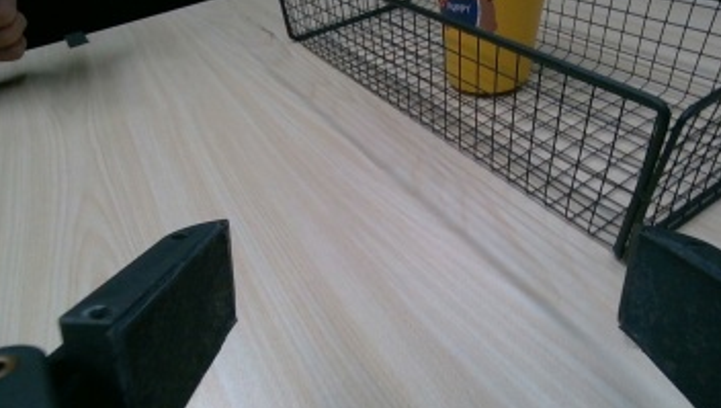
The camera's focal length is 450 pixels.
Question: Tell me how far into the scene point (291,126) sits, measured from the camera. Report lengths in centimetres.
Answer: 32

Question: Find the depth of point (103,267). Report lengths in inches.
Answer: 9

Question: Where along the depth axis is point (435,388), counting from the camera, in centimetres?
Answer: 16

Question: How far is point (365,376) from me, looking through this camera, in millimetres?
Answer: 170

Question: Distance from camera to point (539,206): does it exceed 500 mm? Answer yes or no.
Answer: No

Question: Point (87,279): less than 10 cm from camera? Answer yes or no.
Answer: No

